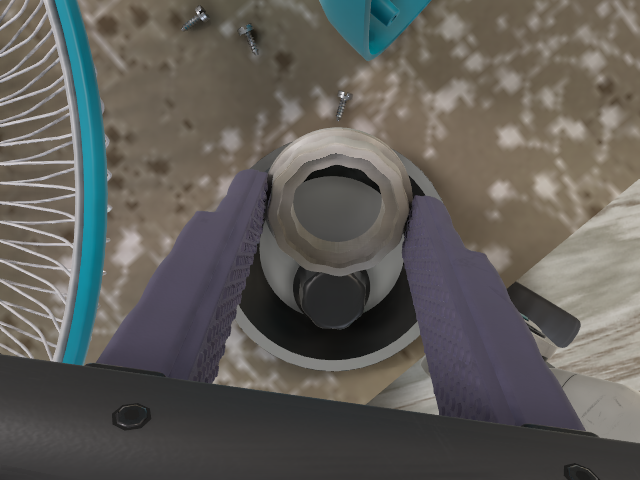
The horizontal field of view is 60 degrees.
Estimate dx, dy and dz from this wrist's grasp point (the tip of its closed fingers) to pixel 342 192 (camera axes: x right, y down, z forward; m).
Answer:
(0.006, -0.015, 0.088)

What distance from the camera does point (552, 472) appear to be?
0.07 m

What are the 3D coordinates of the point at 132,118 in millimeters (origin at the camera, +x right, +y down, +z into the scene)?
(-97, -63, 289)

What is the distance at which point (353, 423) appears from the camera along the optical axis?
75mm

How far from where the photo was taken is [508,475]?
0.232 feet

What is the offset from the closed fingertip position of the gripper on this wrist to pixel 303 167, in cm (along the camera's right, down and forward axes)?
(-1.2, -1.5, -1.3)

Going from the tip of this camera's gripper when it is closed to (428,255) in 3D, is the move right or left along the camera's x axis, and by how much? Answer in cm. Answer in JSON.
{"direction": "right", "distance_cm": 2.6}

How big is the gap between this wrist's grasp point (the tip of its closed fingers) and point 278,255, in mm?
97

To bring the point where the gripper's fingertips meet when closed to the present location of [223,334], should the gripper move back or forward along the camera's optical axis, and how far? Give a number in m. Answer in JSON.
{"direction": "back", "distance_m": 0.076}

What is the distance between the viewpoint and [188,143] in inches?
11.47

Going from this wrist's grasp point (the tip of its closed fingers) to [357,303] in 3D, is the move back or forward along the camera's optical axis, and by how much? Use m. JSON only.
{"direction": "forward", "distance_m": 0.062}

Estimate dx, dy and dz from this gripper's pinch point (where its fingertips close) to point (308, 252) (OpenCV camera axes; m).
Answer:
(-0.010, 0.015, 0.000)

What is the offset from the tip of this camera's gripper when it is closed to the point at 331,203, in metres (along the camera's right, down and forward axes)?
(0.000, -0.009, 0.088)

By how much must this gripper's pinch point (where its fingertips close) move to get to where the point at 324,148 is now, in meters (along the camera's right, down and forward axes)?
(-0.005, -0.021, -0.019)

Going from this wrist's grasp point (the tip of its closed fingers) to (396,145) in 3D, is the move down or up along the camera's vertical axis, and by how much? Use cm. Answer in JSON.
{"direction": "up", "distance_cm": 4.0}

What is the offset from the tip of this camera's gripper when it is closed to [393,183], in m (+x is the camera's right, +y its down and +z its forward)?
(0.019, -0.010, -0.014)

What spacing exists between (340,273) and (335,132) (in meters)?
0.05

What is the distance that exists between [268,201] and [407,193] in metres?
0.05

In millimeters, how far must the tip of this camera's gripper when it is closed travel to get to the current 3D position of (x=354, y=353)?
106

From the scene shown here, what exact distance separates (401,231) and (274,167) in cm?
5.2
